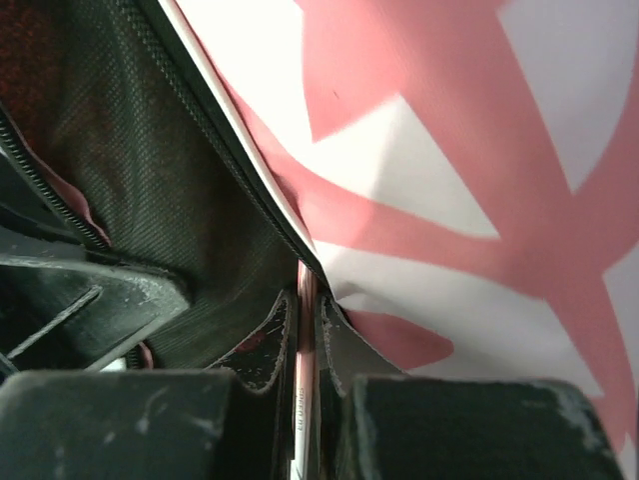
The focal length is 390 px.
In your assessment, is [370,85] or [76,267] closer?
[370,85]

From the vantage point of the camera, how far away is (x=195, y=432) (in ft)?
0.10

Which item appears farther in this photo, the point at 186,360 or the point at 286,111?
the point at 186,360

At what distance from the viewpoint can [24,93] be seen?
0.11 m

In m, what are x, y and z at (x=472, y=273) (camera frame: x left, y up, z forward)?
(-0.046, -0.009, 0.118)

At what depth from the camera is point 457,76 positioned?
0.09 meters

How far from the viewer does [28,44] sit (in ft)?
0.33

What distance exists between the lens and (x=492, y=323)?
0.414 feet

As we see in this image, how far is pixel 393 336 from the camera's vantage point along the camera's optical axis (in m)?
0.13

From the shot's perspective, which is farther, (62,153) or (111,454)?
(62,153)

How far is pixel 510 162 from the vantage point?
0.10 m

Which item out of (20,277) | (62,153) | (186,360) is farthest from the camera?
(186,360)

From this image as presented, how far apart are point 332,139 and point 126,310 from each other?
9.4cm

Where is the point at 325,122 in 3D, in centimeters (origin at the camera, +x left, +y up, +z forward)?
(-0.2, 3.1, 10.0)

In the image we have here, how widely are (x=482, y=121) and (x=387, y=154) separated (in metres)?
0.03

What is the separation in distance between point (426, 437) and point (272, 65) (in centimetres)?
9.0

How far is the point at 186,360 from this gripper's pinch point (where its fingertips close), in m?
0.06

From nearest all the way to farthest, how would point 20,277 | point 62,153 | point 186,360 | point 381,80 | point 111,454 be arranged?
point 111,454 < point 381,80 < point 62,153 < point 20,277 < point 186,360

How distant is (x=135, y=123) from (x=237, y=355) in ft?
0.24

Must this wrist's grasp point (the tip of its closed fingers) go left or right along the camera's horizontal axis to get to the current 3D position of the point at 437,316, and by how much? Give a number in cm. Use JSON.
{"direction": "right", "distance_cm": 4.2}

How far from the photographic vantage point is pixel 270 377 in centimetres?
7.1

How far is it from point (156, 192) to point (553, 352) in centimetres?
14.1

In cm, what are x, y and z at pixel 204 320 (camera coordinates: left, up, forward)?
(4.4, -3.0, 15.0)

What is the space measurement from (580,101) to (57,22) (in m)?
0.14

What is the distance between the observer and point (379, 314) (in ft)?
0.42

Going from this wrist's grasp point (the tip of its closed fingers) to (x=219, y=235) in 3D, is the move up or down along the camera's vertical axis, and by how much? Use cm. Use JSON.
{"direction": "up", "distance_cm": 2.3}

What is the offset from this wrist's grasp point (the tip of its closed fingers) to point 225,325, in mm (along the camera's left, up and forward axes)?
(34, -12, 6)
